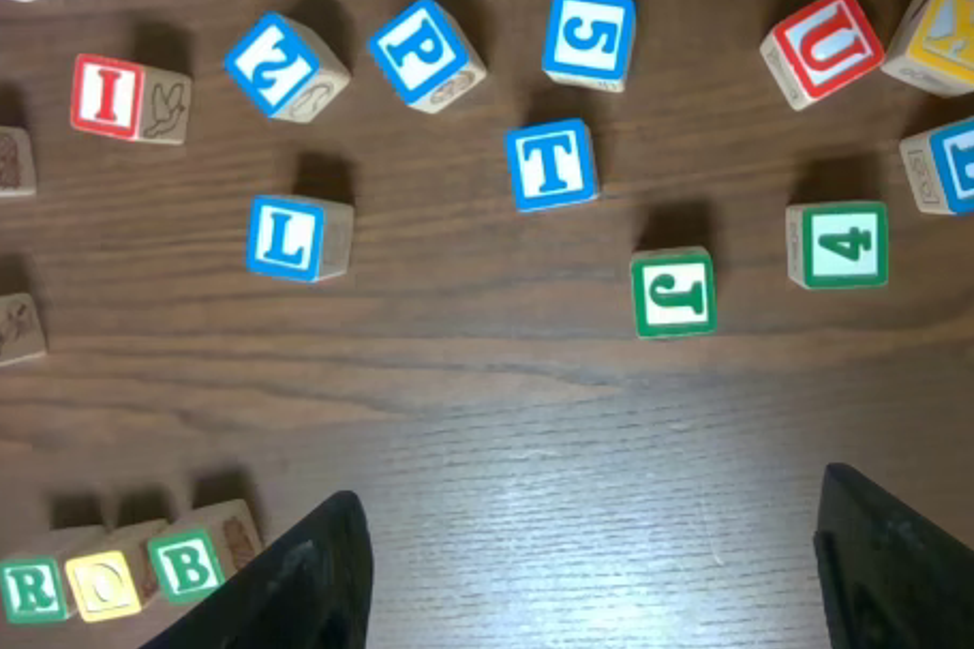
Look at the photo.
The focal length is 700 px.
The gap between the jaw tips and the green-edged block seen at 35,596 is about 33.8 cm.
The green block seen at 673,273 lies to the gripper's right.
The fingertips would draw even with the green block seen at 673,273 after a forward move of 16.4 cm.
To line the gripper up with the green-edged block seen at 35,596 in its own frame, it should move 24.1 cm left and 18.5 cm down.
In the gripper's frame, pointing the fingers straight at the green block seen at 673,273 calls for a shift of 3.6 cm right and 3.3 cm down.
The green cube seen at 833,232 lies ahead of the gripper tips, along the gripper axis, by 16.3 cm.
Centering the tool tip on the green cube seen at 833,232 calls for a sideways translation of 9.3 cm right.
